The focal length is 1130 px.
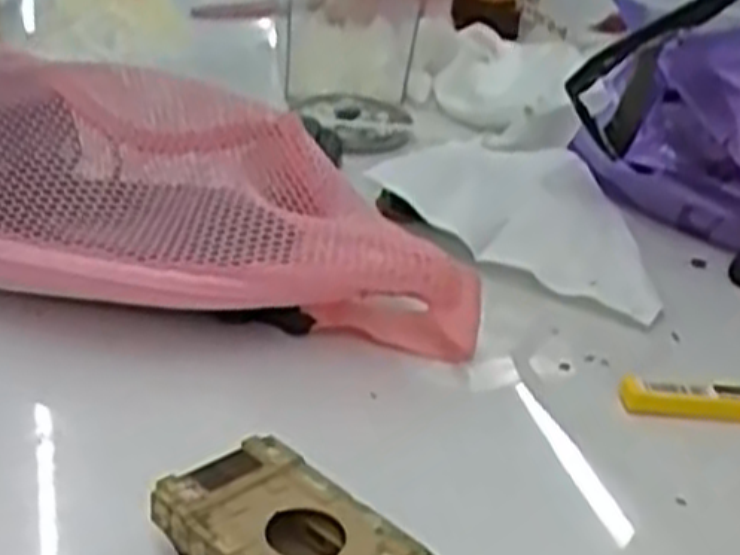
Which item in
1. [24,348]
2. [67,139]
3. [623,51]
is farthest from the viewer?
[623,51]

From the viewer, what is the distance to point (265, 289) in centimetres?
46.1

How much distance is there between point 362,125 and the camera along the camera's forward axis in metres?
0.712

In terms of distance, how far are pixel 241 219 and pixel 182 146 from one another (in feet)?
0.180

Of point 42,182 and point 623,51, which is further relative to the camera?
point 623,51

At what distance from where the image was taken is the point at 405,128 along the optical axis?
72.0cm

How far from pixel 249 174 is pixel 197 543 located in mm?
216

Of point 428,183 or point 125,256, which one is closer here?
point 125,256

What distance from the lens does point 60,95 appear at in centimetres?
49.0

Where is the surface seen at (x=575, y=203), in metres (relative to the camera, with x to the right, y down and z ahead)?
(0.107, -0.039, 0.596)

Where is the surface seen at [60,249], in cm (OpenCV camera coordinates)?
(-12.6, -1.2, 45.1)

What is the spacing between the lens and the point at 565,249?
563 millimetres

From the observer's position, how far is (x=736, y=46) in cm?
54.2

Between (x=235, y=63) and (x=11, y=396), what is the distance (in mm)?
602

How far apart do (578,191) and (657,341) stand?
0.123m

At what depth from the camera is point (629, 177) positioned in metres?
0.639

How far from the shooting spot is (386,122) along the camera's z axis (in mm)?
720

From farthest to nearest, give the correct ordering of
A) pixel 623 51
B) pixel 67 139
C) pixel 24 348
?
pixel 623 51 → pixel 67 139 → pixel 24 348

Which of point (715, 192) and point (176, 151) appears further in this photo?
point (715, 192)

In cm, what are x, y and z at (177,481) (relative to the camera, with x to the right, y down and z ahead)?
(-6.0, 6.4, 34.9)

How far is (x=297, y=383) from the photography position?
0.465 meters

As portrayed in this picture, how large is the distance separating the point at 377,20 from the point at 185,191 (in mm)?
437

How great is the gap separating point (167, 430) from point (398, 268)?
116 mm
